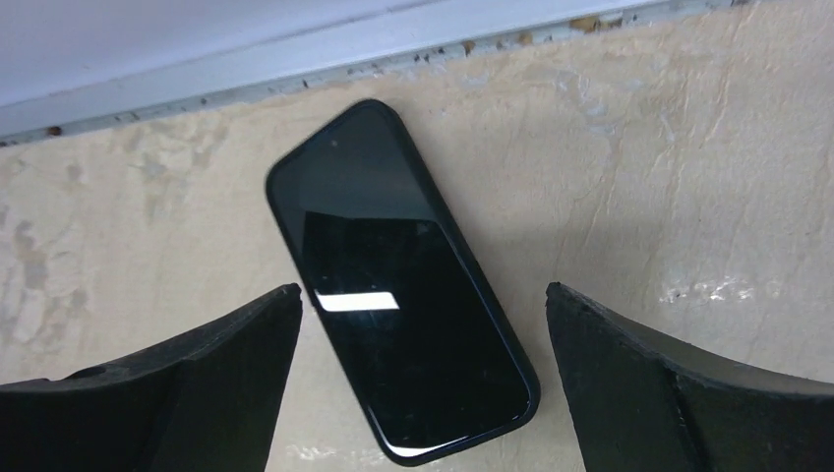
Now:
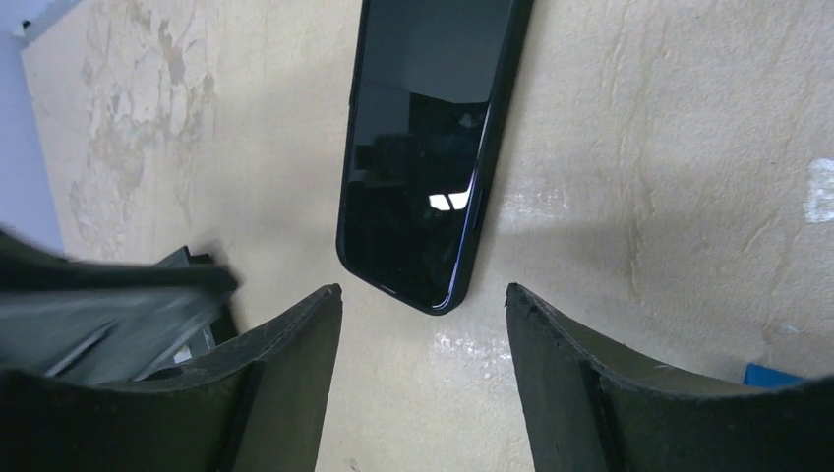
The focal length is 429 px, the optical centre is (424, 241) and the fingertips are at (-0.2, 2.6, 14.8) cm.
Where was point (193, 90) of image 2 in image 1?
[56, 300]
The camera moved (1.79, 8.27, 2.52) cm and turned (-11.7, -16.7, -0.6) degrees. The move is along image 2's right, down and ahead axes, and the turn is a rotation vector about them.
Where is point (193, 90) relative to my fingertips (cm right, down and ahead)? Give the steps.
Match in image 1: (56, 300)
Lens distortion: small
Without the rotation = (56, 300) rotated by (11.7, 16.7, 0.6) degrees = (235, 206)
Disparity in y = 206 - 90 = 116 px
Pixels from centre = 206 - 241 = -35 px
Depth = (focal length * move down - pixels from centre * move ahead) / disparity = (429 * 8.27 - (-35) * 2.52) / 116 = (3547.83 - (-88.2)) / 116 = 3636.03 / 116 = 31.3 cm
Right of the camera: about -17.1 cm
Down from the camera: about -11.2 cm
Offset = (right, down, depth) - fingertips = (-17.1, -11.2, 31.3) - (-0.2, 2.6, 14.8) = (-16.9, -13.8, 16.5) cm
Between the fingers? no
